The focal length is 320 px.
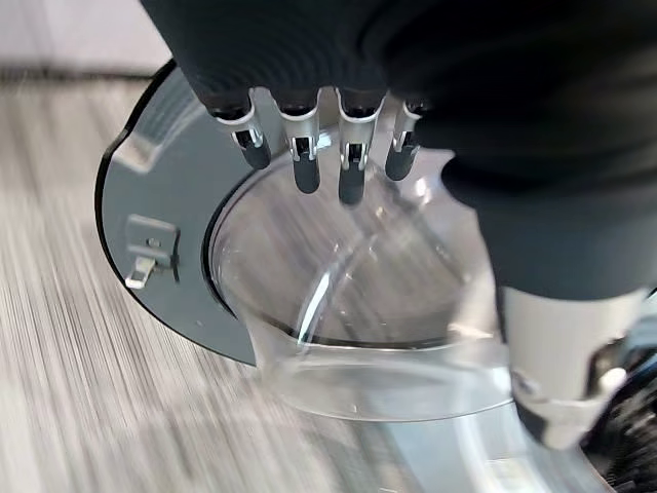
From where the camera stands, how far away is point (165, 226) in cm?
16.5

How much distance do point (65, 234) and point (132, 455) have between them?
16.94 inches

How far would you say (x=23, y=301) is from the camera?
1.753 ft

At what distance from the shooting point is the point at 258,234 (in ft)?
0.600

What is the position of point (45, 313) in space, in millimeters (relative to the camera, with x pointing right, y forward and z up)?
(-485, 536, -82)

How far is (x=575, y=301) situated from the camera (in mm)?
65

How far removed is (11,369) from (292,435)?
1.463 feet

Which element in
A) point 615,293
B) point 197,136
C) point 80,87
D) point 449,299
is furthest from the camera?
point 80,87

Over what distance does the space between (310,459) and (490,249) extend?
23.72 inches

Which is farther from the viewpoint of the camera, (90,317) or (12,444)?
(90,317)

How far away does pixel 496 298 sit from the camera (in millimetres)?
79

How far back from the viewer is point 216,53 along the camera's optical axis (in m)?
0.066

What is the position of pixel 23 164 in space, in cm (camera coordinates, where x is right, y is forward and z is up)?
(-64.6, 65.8, 20.7)

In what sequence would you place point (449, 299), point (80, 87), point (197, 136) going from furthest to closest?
1. point (80, 87)
2. point (449, 299)
3. point (197, 136)

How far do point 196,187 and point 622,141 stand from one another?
0.157 meters

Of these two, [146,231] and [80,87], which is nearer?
[146,231]

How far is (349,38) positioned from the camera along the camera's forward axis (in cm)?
6.0

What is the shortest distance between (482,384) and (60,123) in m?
0.984

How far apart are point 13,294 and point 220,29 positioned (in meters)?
0.708

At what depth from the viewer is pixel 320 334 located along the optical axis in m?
0.213

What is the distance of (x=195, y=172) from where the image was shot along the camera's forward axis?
0.497ft

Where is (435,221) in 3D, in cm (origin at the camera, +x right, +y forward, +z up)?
(6.0, 19.1, 2.6)

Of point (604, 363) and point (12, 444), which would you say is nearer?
point (604, 363)
